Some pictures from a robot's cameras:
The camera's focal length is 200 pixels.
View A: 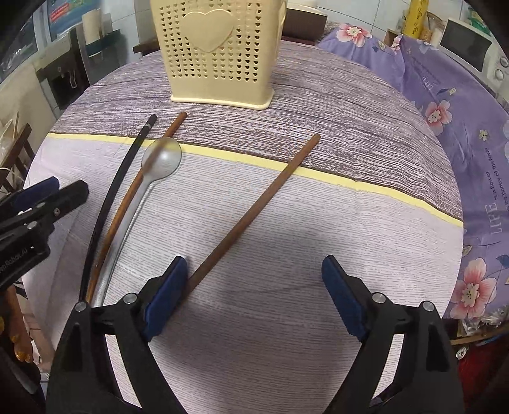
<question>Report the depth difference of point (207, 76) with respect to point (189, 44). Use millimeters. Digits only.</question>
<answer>36</answer>
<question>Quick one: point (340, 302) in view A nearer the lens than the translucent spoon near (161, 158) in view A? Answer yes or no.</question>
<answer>Yes.</answer>
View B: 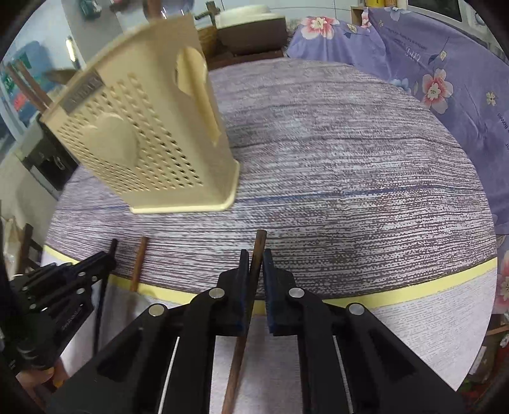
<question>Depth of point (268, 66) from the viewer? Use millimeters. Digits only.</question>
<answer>377</answer>
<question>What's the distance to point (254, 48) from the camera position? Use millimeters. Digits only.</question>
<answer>493</answer>
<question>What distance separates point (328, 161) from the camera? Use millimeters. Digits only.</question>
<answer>182</answer>
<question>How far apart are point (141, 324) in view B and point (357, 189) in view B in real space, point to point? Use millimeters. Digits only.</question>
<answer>179</answer>
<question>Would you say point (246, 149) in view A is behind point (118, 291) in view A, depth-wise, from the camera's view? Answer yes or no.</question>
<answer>Yes.</answer>
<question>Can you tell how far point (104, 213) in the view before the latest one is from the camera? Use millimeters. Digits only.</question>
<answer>131</answer>
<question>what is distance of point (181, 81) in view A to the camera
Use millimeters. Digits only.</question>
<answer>193</answer>
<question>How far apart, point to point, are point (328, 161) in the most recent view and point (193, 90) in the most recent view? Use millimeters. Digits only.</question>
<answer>140</answer>
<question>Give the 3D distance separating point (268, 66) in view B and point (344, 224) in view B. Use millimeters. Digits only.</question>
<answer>418</answer>
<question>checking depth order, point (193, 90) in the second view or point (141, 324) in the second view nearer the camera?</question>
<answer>point (141, 324) in the second view</answer>
